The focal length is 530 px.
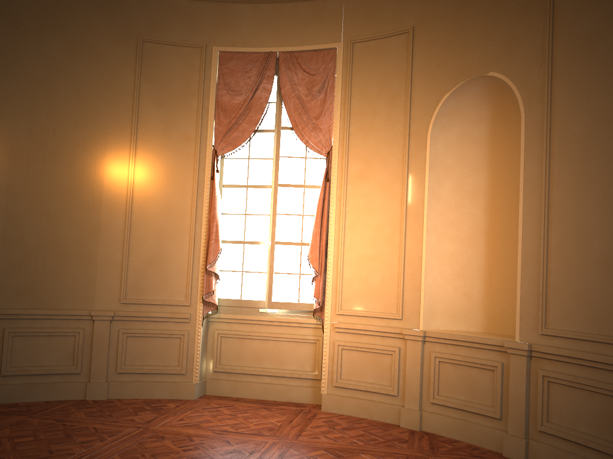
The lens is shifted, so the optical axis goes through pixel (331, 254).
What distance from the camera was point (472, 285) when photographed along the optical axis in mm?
4977

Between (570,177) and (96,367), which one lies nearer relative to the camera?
(570,177)

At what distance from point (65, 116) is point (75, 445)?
3.24 m

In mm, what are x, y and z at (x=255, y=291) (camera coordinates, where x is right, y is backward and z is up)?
(-816, -5768, -407)

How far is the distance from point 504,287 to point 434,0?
2.77 meters

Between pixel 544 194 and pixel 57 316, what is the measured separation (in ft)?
15.1

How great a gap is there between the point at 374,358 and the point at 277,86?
303 cm

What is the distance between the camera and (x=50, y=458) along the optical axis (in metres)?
3.61

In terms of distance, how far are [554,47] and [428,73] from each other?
1.22m

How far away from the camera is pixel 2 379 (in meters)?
5.01

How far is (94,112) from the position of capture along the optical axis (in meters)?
5.44

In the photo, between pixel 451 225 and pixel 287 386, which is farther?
pixel 287 386

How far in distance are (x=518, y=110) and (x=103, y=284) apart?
14.2ft

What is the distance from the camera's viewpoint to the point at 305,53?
222 inches

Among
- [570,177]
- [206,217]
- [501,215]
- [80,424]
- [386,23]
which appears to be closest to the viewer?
[570,177]

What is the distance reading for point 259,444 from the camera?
411 cm

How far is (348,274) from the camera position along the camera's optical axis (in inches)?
208

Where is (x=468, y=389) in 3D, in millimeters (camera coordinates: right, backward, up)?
(1161, -4486, -1146)

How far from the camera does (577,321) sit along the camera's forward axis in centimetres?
374

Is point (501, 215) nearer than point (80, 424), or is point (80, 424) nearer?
point (80, 424)

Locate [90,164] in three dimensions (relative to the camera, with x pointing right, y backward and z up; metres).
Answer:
(-2.45, -5.41, 0.91)

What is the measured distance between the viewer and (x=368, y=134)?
529 centimetres

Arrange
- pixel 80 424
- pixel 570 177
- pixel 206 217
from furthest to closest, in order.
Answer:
1. pixel 206 217
2. pixel 80 424
3. pixel 570 177
